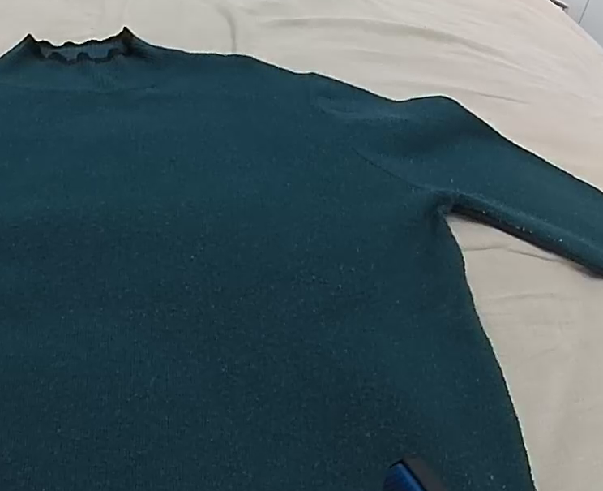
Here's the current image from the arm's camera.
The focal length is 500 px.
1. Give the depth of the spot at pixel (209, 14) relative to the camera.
Close to 49.7 centimetres.
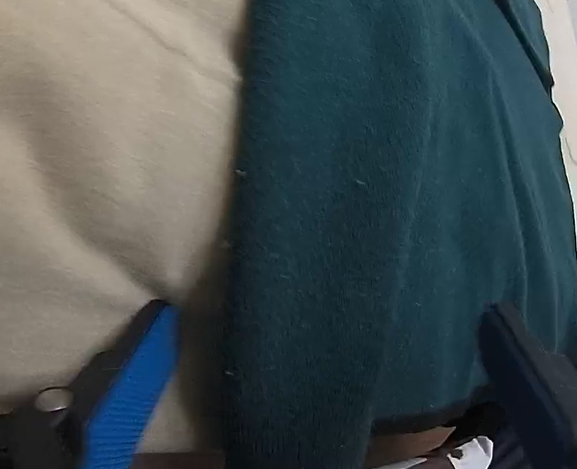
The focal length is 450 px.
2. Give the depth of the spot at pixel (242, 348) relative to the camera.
Close to 10.4 centimetres.
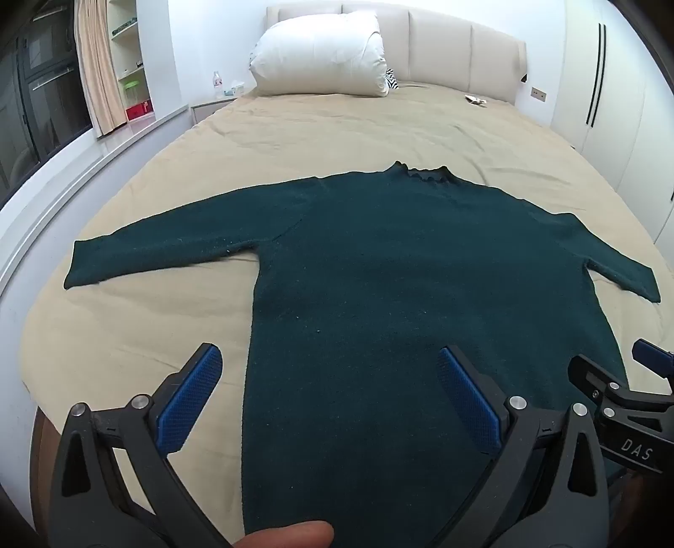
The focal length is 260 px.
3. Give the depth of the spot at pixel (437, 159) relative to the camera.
Close to 52.8 centimetres.
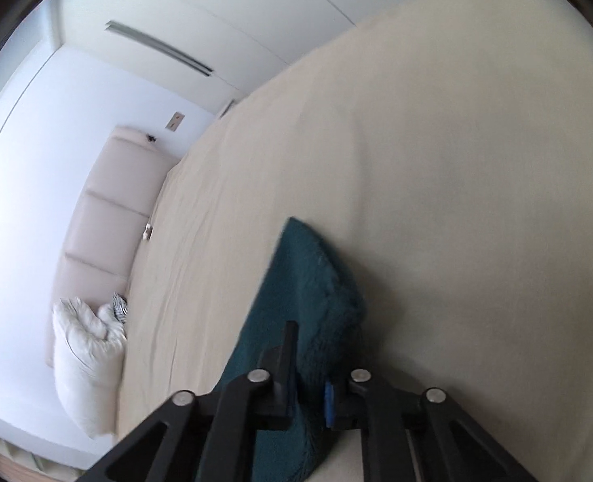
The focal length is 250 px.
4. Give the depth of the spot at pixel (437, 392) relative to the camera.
Close to 6.1 centimetres.
